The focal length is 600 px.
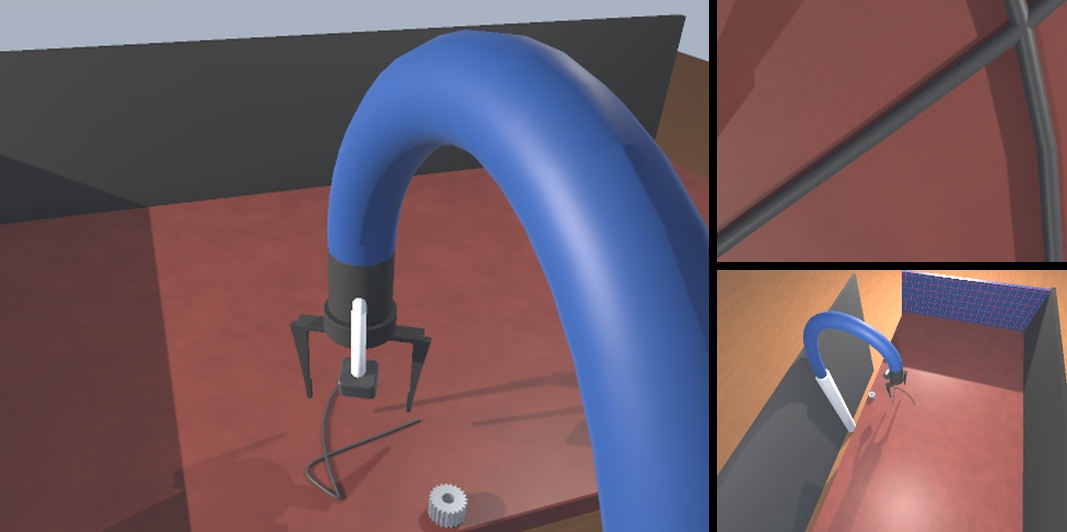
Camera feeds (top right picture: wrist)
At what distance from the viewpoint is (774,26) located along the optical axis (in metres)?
0.115

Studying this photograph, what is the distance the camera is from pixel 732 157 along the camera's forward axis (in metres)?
0.121

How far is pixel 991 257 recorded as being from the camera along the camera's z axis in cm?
13.3

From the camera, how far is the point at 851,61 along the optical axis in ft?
0.389

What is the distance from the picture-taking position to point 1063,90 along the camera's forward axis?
0.125 metres

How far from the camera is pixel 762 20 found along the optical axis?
0.115 metres

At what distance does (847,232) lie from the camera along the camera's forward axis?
0.420ft

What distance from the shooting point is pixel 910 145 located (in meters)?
0.124
